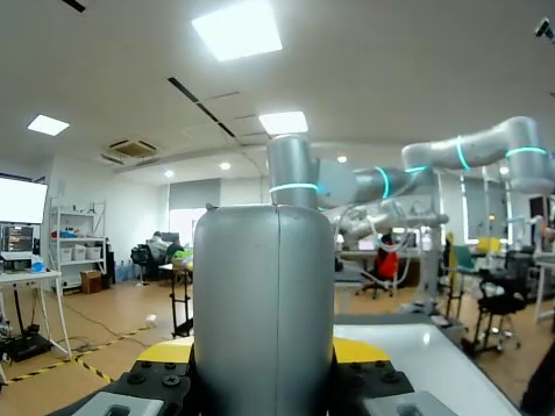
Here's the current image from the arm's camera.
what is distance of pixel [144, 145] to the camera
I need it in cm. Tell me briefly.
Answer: The camera is separated from pixel [144, 145] by 366 centimetres.
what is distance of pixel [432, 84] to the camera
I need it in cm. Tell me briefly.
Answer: The camera is separated from pixel [432, 84] by 204 centimetres.
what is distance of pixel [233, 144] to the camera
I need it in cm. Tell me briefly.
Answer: The camera is separated from pixel [233, 144] by 417 centimetres.
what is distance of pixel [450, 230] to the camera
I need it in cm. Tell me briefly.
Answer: The camera is separated from pixel [450, 230] by 407 centimetres.
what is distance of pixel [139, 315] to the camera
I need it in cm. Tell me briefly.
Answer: The camera is separated from pixel [139, 315] by 257 centimetres.
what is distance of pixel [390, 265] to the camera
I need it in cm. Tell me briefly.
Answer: The camera is separated from pixel [390, 265] by 364 centimetres.
